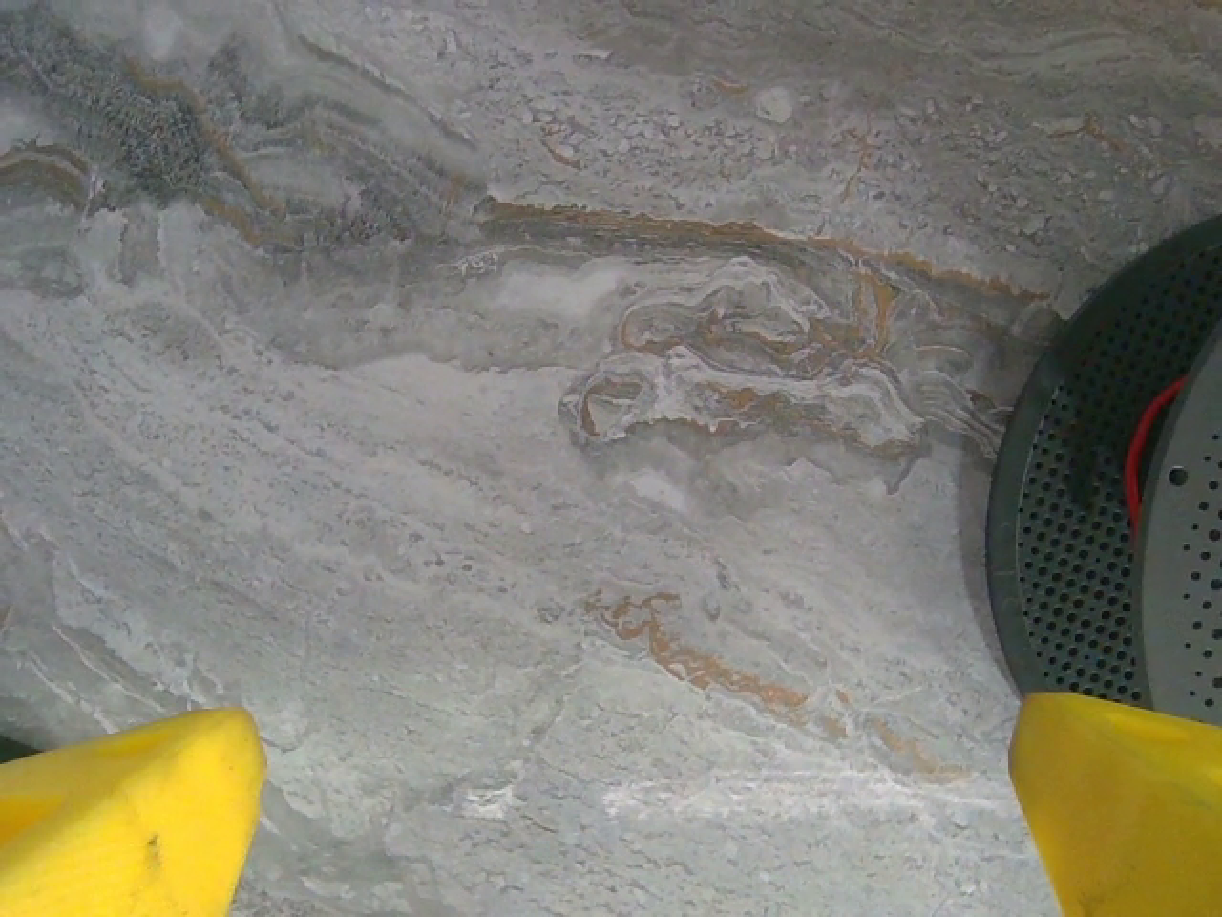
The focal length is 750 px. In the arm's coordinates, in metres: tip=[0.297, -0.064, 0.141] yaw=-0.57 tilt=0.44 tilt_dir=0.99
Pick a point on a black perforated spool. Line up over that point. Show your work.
Black perforated spool: pixel (1058, 516)
Where the gripper would land: (629, 576)
Offset right in the image ≈ 0.126 m
Offset up in the image ≈ 0.017 m
Image right, in the arm's axes = (cos(yaw), sin(yaw)) = (cos(-0.57), sin(-0.57)) = (0.842, -0.540)
Image up, in the arm's axes = (-sin(yaw), cos(yaw)) = (0.540, 0.842)
Move = offset right × image right + offset up × image up = 0.126 × (0.842, -0.540) + 0.017 × (0.540, 0.842) = (0.115, -0.054) m
New position = tip + move = (0.297, -0.064) + (0.115, -0.054) = (0.412, -0.118) m
Length of the move = √(0.115² + (-0.054)²) = 0.127 m
Lined up before the move (within 0.02 m)? 0.127 ≥ 0.02, so no
